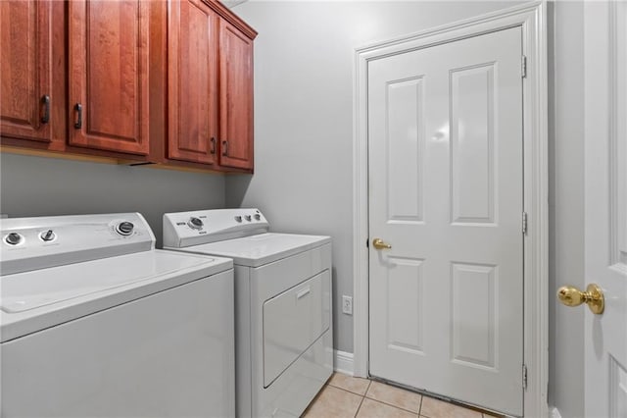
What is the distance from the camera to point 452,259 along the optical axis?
66.0 inches

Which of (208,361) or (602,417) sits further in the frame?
(208,361)

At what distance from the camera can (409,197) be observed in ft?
5.84

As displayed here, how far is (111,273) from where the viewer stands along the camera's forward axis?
1032 millimetres

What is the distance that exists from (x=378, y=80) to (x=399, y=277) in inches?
47.7

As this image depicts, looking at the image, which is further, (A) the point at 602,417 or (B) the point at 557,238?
(B) the point at 557,238

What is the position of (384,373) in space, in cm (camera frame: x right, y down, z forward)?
(45, 103, 187)

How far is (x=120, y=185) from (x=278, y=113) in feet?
3.69

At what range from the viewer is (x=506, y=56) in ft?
5.02

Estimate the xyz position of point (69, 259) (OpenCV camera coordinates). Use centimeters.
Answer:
(-97, 20, 117)

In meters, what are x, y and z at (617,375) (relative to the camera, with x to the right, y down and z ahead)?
(0.60, 0.33, 0.59)

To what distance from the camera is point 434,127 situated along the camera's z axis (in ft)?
5.57

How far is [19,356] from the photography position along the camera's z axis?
0.64m

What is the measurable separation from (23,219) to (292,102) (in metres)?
1.59

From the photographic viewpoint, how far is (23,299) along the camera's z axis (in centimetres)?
76

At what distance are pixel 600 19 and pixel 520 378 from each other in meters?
1.63

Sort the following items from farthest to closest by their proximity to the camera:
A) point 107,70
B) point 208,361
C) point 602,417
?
point 107,70, point 208,361, point 602,417

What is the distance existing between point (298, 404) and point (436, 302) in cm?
94

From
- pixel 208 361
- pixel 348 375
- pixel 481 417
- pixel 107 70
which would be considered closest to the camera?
pixel 208 361

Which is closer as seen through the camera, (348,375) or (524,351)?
(524,351)

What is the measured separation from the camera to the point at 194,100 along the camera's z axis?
1.74m

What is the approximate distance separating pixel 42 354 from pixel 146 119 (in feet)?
3.74

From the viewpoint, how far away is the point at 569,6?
129cm
